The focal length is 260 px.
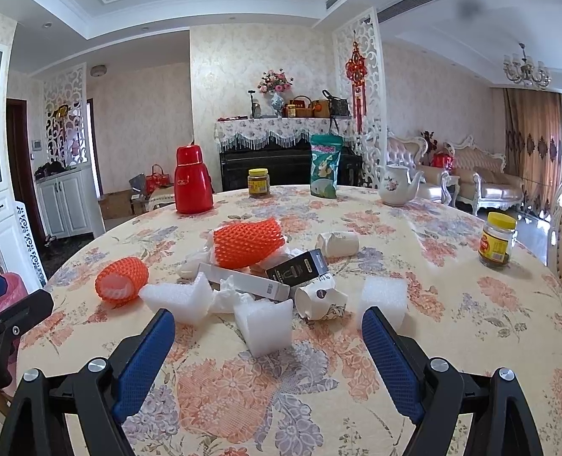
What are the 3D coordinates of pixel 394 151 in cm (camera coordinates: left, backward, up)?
(-153.9, -321.1, 104.8)

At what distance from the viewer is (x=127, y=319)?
33.0cm

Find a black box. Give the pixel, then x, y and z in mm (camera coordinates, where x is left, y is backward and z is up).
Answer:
(298, 266), at (-25, -370, -55)

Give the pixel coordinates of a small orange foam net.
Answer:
(122,285)

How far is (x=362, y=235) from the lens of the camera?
630 millimetres

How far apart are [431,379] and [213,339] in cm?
29.2

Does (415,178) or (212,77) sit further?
(212,77)

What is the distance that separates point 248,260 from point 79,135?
3.60 meters

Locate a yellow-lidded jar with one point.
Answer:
[497, 241]

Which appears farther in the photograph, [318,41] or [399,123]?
[399,123]

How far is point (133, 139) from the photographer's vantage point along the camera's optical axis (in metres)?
3.60

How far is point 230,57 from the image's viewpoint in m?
2.53

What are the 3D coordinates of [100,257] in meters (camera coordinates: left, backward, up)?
(0.455, -0.544, -0.069)

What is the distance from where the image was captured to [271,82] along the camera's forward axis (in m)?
2.56

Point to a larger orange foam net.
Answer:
(247, 241)

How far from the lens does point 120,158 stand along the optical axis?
362.3 centimetres

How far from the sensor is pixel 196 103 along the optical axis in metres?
2.61

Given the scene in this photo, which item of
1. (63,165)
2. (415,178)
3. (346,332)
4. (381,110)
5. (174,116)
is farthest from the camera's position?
(174,116)

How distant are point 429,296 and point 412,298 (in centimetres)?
3.3

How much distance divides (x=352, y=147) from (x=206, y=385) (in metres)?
3.00

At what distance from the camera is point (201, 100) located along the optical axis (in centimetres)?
261.6
